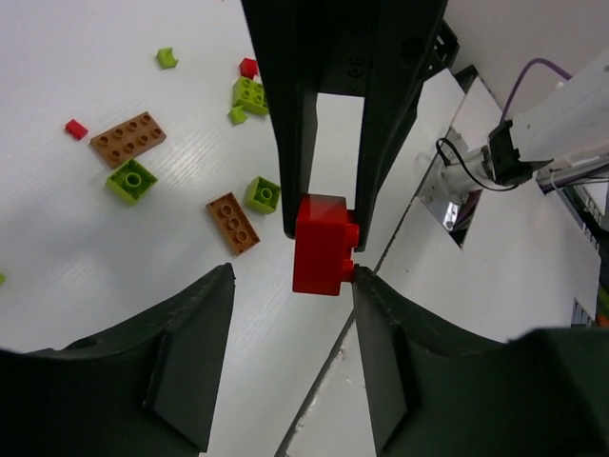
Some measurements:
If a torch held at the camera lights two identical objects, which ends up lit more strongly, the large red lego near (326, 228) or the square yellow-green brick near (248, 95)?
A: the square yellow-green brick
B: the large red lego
B
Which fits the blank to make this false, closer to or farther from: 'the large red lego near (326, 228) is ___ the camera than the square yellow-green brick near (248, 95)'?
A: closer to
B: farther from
B
